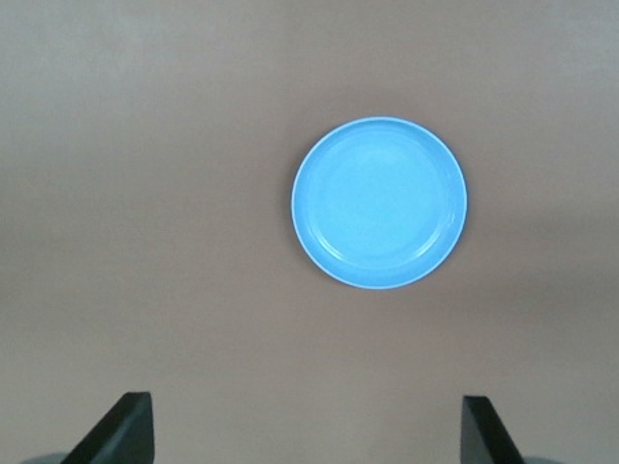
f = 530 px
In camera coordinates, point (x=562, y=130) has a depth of 57.5 cm.
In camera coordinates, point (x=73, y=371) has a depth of 68.0 cm.
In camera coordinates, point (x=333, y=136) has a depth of 58.1 cm.
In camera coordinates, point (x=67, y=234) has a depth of 63.6 cm.
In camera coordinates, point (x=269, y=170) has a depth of 60.5 cm.
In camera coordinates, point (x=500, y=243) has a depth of 61.0 cm.
